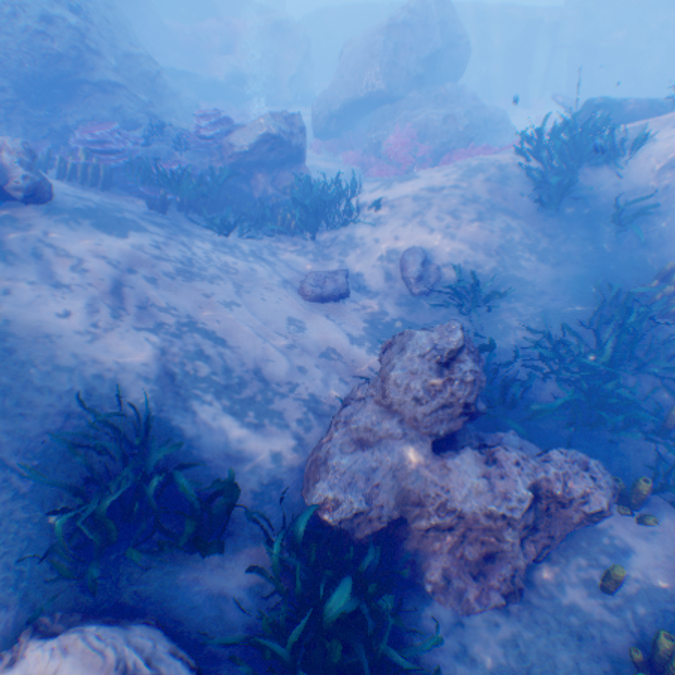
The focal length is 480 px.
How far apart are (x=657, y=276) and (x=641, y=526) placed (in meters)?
5.52

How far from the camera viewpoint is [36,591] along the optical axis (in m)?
4.62

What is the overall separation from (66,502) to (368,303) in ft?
21.3

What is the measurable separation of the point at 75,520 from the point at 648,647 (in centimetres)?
602

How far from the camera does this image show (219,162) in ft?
42.5

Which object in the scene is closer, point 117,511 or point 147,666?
point 147,666

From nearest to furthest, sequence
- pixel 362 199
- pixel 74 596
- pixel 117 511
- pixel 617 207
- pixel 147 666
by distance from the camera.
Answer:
pixel 147 666 < pixel 74 596 < pixel 117 511 < pixel 617 207 < pixel 362 199

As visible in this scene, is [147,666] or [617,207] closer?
[147,666]

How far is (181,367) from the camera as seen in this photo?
6.85 m

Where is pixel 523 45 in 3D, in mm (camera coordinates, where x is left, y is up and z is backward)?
(-12219, 19279, -30783)

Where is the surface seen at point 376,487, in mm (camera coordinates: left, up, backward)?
(-432, -1656, -5408)

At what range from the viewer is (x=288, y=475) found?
6183 millimetres

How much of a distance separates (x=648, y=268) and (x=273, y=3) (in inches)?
1697

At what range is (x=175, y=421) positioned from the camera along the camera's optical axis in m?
6.24

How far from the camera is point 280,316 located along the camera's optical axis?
28.6ft

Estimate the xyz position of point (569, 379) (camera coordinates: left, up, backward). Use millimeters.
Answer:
(-4001, -706, -8297)

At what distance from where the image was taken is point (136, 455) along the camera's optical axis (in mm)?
5756

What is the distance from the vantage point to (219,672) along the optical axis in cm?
451

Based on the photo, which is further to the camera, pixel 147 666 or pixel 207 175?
pixel 207 175

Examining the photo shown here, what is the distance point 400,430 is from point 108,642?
335 cm

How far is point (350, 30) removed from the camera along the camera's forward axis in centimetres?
3584

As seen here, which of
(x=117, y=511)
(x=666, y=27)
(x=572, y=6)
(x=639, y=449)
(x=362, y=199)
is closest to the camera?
(x=117, y=511)

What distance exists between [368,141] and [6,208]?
13.9 meters
